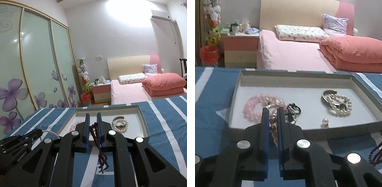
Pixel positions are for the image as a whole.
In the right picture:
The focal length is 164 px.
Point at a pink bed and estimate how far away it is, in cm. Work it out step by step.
Position in the image: (292, 53)
Edges: (260, 48), (322, 55)
Size in the image = sqrt((322 - 260)**2 + (55 - 48)**2) = 62 px
True size ~ 63.5 cm
Distance from the camera = focal length * true size / size in the image = 164 * 63.5 / 62 = 168.0 cm
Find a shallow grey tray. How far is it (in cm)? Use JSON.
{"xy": [370, 97], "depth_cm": 35.2}
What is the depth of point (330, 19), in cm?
215.2
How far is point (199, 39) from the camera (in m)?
2.122
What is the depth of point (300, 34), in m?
1.893
